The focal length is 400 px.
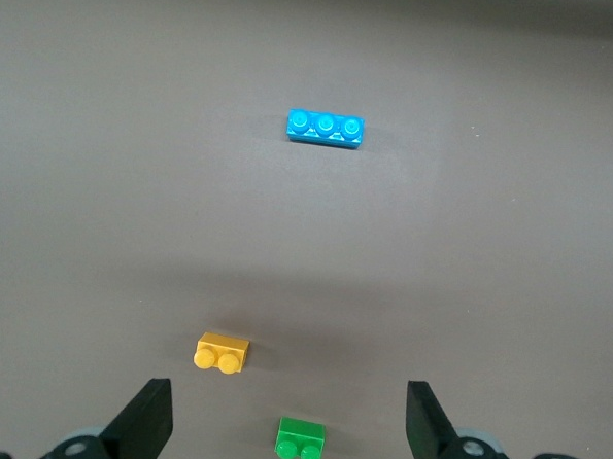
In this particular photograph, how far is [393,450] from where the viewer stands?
56.7cm

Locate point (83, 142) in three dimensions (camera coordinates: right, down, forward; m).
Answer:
(-0.299, -0.117, 0.544)

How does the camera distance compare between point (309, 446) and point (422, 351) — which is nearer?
point (309, 446)

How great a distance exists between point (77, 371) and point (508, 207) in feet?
2.121

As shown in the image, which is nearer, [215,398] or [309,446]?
[309,446]

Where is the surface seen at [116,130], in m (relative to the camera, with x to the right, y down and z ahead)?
(-0.254, -0.133, 0.542)

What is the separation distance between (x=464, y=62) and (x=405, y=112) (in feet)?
0.341

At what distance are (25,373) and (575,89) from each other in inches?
33.88

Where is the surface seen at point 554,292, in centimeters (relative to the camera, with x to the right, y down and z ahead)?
(35.3, 9.0, 55.2)

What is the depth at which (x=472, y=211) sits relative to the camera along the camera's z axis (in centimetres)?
54.7

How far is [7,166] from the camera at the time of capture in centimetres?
54.6

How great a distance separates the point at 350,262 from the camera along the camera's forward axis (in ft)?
1.808

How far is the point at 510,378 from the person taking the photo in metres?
0.560

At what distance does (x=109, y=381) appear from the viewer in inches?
22.17

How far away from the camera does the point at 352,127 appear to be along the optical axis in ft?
1.604

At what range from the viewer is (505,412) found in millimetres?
563

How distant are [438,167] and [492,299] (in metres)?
0.203

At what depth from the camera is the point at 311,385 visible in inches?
22.10

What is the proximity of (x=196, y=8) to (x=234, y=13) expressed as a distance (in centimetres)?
5.0

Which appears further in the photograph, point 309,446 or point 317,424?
point 317,424

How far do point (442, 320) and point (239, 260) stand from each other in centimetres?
29.7
